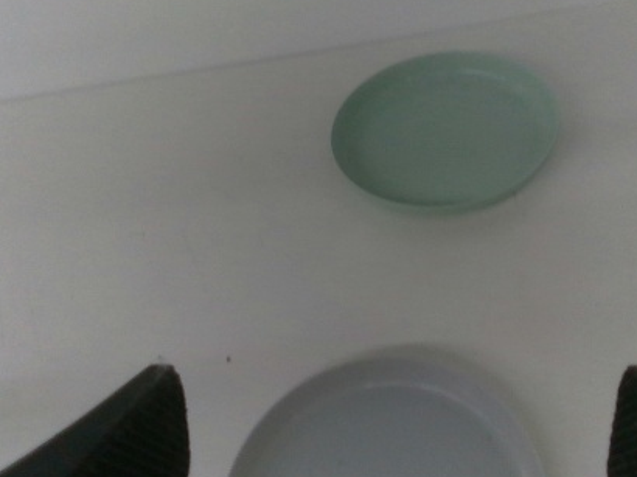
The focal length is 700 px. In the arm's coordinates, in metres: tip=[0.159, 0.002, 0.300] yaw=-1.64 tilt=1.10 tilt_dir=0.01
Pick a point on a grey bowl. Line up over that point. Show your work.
Grey bowl: at (386, 437)
Where the gripper would land: below the image
Offset right in the image ~ -0.038 m
Offset up in the image ~ 0.138 m
Image right, in the arm's axes = (cos(yaw), sin(yaw)) = (cos(-1.64), sin(-1.64)) = (-0.069, -0.998)
Image up, in the arm's axes = (-sin(yaw), cos(yaw)) = (0.998, -0.069)
Move = offset right * image right + offset up * image up = -0.038 * (-0.069, -0.998) + 0.138 * (0.998, -0.069) = (0.140, 0.028) m
New position = tip + move = (0.159, 0.002) + (0.140, 0.028) = (0.299, 0.030) m
Length of the move = sqrt(0.140**2 + 0.028**2) = 0.143 m
Lined up before moving (within 0.02 m)? 0.143 >= 0.02, so no
